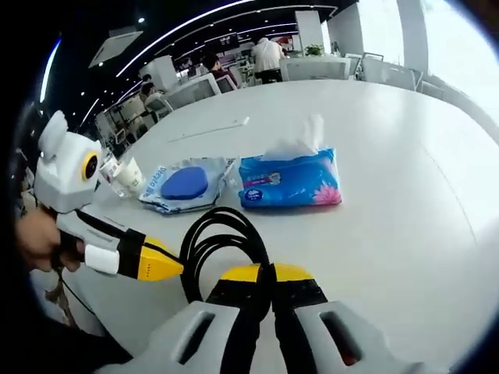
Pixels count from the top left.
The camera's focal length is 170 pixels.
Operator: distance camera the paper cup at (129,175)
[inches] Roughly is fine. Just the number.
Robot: 11
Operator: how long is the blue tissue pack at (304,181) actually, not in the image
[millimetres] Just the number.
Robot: 128
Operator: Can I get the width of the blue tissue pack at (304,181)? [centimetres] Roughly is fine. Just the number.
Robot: 6
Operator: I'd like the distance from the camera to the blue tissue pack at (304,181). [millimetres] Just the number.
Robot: 203
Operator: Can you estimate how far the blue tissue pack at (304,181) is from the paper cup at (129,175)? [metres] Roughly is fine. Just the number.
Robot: 0.37
